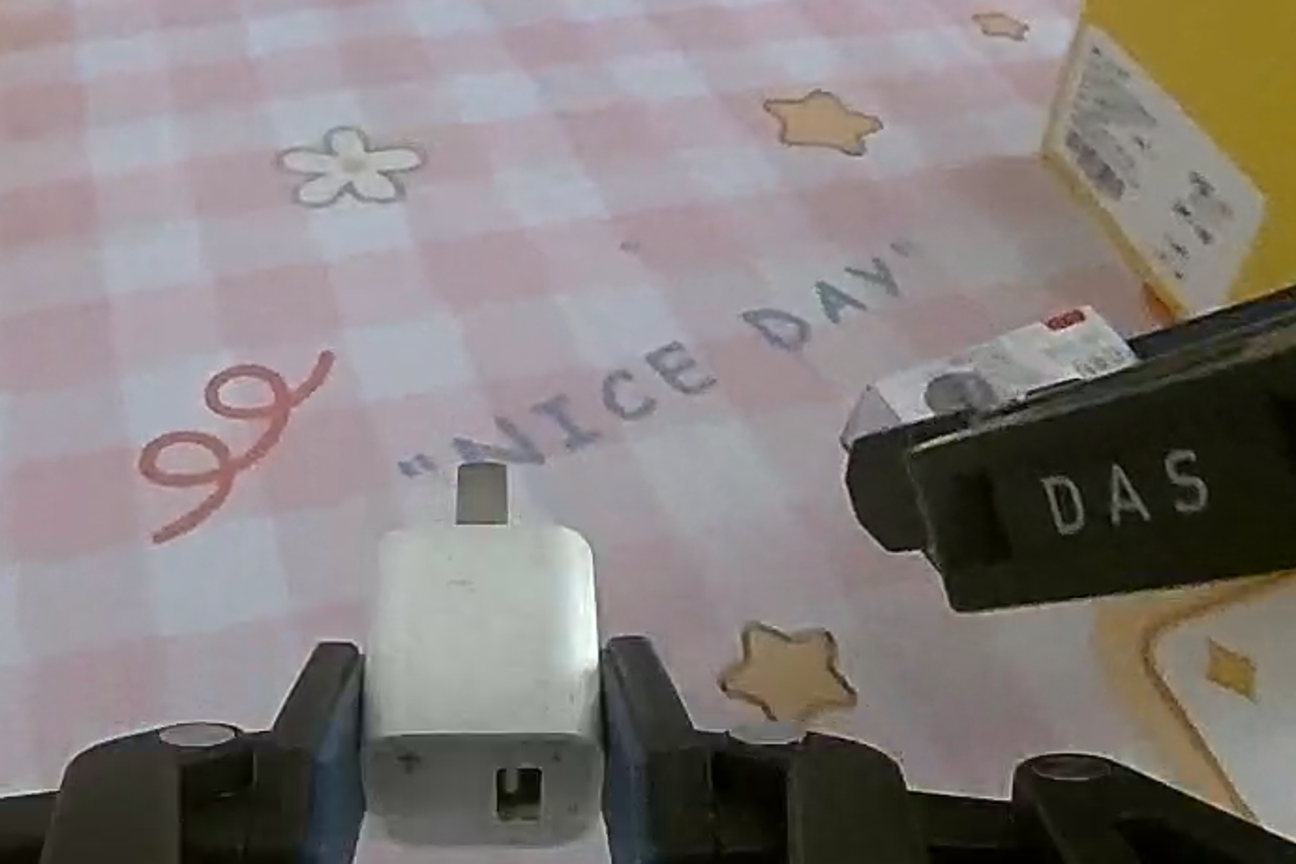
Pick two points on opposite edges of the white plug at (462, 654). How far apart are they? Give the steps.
True span ~ 2.3 cm
Edge pixels: (366, 654), (597, 654)
Span in pixels = 597 - 366 = 231 px
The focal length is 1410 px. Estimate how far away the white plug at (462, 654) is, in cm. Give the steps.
Distance from the camera = focal length * true span / span in pixels = 1410 * 2.3 / 231 = 14.0 cm
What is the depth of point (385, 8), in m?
0.451
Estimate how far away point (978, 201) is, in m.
0.382
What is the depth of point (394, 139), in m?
0.392
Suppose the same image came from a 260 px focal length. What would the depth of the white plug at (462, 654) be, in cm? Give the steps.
Distance from the camera = focal length * true span / span in pixels = 260 * 2.3 / 231 = 2.6 cm
